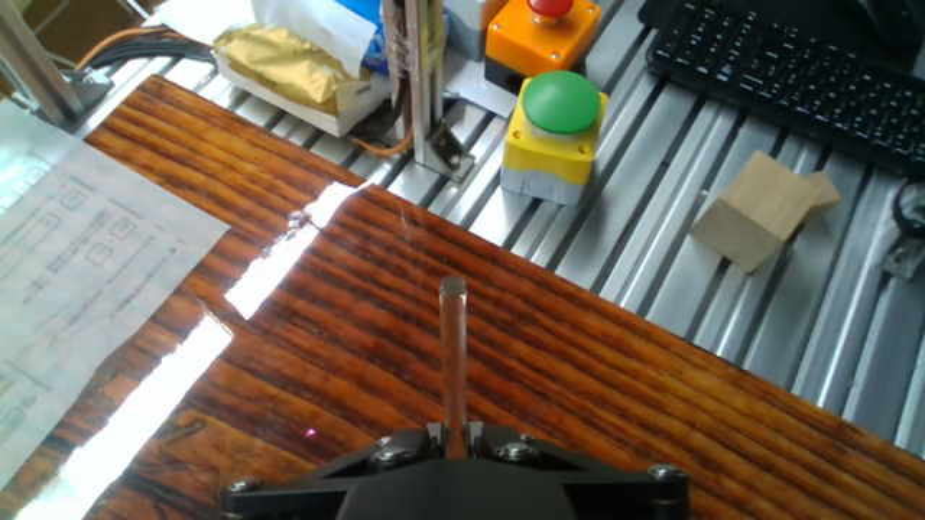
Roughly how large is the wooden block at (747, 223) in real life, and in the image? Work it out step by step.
Actual size ≈ 8.1 cm
Endpoints: (722, 255), (789, 172)
Size in the image = √((789 - 722)² + (255 - 172)²) = 107 px
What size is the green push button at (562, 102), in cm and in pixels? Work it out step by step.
Actual size ≈ 5.9 cm
Endpoints: (522, 102), (600, 102)
Size in the image = 600 - 522 = 78 px
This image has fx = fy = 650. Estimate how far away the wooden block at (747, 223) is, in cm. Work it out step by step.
Distance = focal length × actual size / size in the image = 650 × 8.1 / 107 = 49.2 cm
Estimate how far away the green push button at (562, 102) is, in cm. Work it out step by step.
Distance = focal length × actual size / size in the image = 650 × 5.9 / 78 = 49.2 cm
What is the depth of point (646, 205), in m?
0.56
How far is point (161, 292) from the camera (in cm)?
50.1
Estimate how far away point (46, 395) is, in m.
0.46
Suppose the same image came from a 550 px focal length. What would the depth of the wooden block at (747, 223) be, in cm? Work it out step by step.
Distance = focal length × actual size / size in the image = 550 × 8.1 / 107 = 41.6 cm
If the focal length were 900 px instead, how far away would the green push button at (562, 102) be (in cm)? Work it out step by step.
Distance = focal length × actual size / size in the image = 900 × 5.9 / 78 = 68.1 cm
